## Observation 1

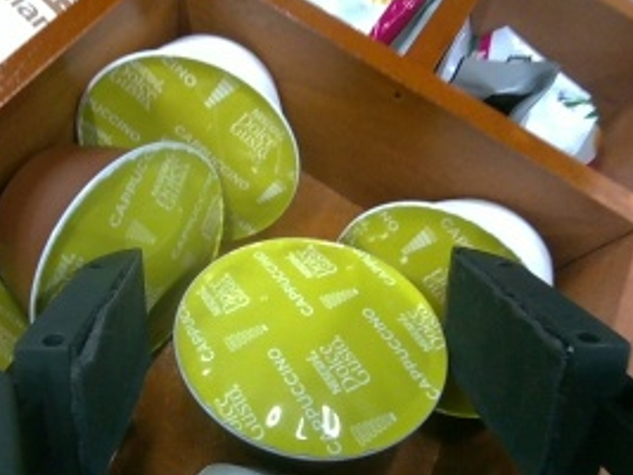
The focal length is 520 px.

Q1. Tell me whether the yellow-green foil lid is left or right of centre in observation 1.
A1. left

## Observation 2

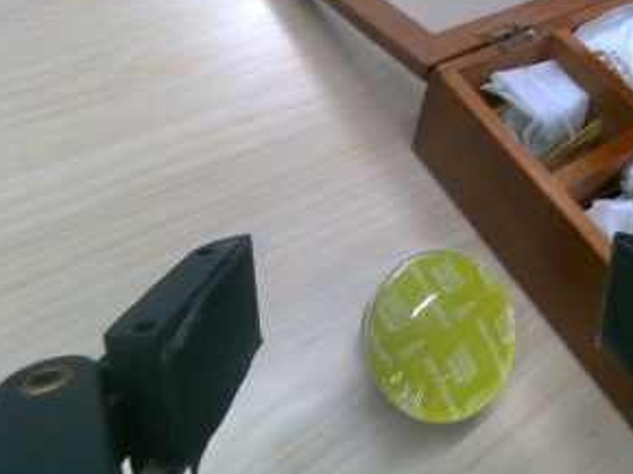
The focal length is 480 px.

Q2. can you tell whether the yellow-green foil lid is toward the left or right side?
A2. right

